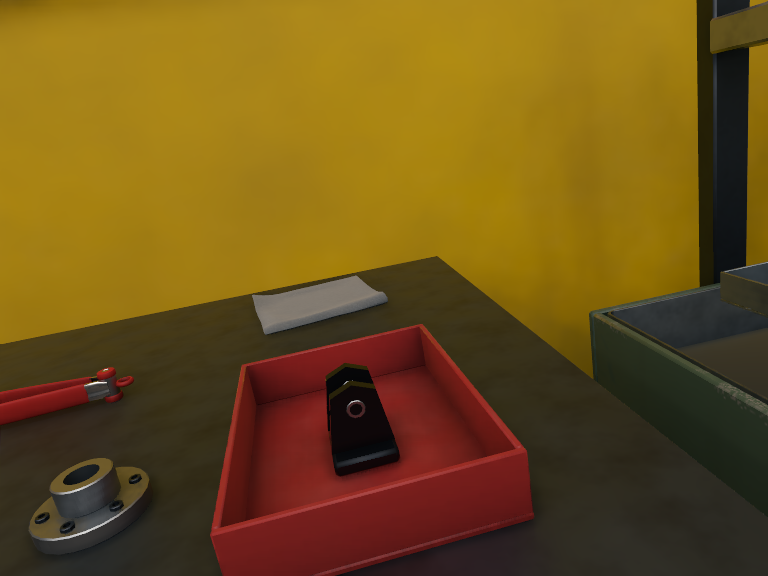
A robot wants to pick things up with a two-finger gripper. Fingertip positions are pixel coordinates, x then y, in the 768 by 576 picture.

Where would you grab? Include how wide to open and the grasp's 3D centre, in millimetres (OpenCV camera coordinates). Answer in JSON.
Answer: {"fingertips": [[8, 548], [167, 472]], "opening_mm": 90, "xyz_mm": [-178, 135, 330]}

